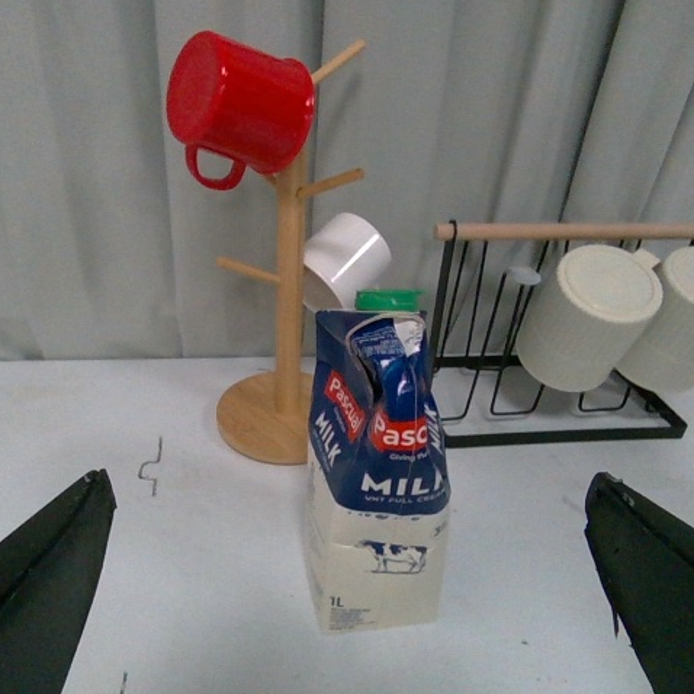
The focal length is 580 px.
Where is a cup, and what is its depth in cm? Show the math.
Location: (238, 102)
Edge pixels: (168, 95), (304, 141)
Apparent size = √((304 - 168)² + (141 - 95)²) = 144 px
True size ≈ 8.9 cm
Distance from the camera = focal length × true size / apparent size = 580 × 8.9 / 144 = 35.8 cm
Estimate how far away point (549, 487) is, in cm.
45.7
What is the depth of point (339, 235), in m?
0.463
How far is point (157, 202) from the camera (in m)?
0.499
